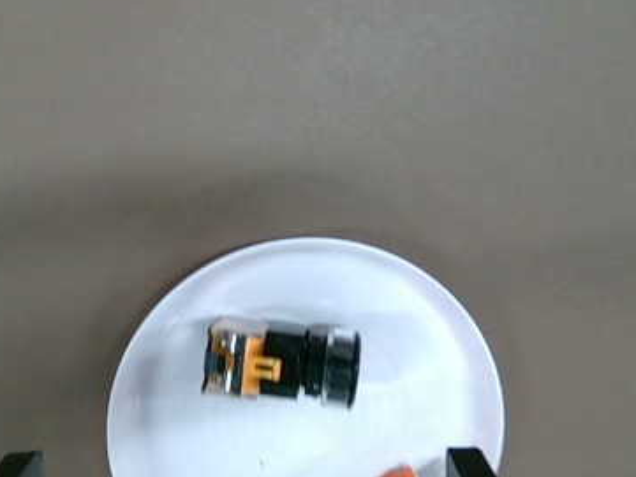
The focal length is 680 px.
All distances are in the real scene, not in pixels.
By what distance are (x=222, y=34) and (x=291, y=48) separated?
0.031 meters

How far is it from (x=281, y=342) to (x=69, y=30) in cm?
16.6

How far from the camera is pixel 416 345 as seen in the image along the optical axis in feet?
1.088

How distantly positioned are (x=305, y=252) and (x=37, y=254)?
0.124 meters

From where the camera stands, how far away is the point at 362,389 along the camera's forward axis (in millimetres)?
334

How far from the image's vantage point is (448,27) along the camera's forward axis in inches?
12.25

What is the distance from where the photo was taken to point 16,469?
0.137 metres

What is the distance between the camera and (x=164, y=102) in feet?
0.998

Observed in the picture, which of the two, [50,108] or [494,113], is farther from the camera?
[494,113]

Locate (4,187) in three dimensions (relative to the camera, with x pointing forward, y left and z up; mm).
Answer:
(303, 143, 23)

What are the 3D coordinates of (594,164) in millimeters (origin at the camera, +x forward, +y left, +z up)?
(330, -132, 36)

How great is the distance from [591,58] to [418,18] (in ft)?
0.277

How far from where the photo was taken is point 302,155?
315mm

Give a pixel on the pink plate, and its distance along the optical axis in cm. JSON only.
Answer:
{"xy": [420, 352], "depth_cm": 33.2}

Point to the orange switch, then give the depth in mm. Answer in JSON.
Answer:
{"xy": [282, 366], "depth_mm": 292}

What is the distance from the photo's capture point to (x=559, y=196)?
0.331 meters

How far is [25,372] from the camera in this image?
0.318m

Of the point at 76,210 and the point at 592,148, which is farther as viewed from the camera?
the point at 592,148

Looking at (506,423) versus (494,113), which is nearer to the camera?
(494,113)
